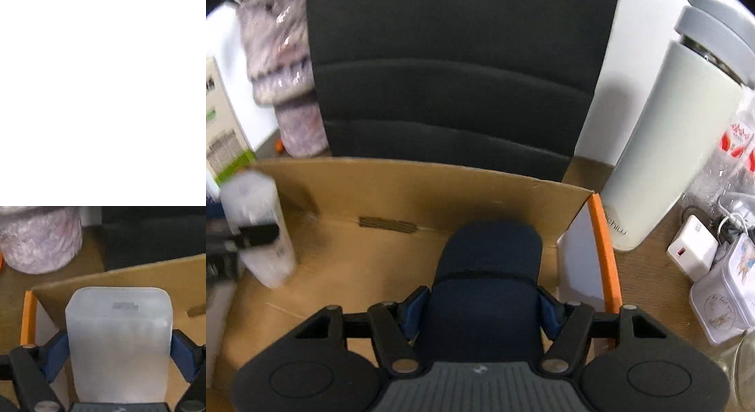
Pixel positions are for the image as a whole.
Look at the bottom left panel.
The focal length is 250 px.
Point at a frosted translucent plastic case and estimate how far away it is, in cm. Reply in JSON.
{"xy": [120, 344], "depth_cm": 12.9}
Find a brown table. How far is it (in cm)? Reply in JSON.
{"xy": [3, 296], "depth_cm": 26.0}
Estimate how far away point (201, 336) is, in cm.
21.4
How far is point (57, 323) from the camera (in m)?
0.199
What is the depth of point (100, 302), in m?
0.135
